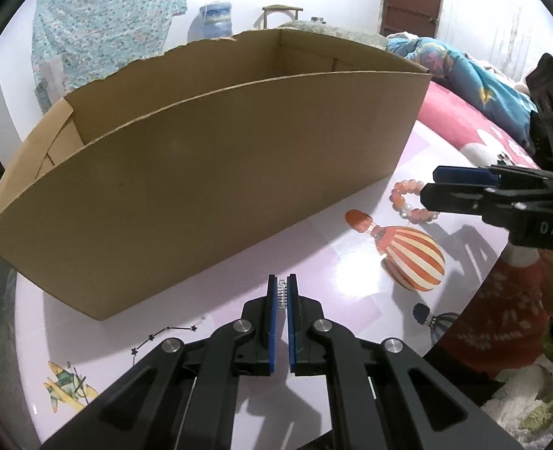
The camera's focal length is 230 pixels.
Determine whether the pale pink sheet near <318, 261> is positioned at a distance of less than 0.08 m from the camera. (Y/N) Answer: N
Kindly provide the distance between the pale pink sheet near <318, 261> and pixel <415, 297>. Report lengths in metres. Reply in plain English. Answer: The segment joining the pale pink sheet near <318, 261> and pixel <415, 297> has a length of 0.078 m.
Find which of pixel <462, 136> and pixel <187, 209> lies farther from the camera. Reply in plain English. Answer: In this photo, of pixel <462, 136> and pixel <187, 209>, the more distant one is pixel <462, 136>.
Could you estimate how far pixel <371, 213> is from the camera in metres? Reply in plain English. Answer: Measured from the camera, pixel <371, 213> is 0.180 m away.
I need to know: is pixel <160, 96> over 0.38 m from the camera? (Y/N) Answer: N
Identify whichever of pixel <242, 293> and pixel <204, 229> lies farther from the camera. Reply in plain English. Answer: Ranking pixel <242, 293> and pixel <204, 229> by depth, the farther comes out as pixel <242, 293>.
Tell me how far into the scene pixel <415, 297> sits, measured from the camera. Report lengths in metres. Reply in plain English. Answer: In this image, the depth of pixel <415, 297> is roughly 0.135 m.
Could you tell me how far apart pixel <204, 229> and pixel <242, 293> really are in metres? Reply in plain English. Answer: Between pixel <204, 229> and pixel <242, 293>, the distance is 0.050 m.
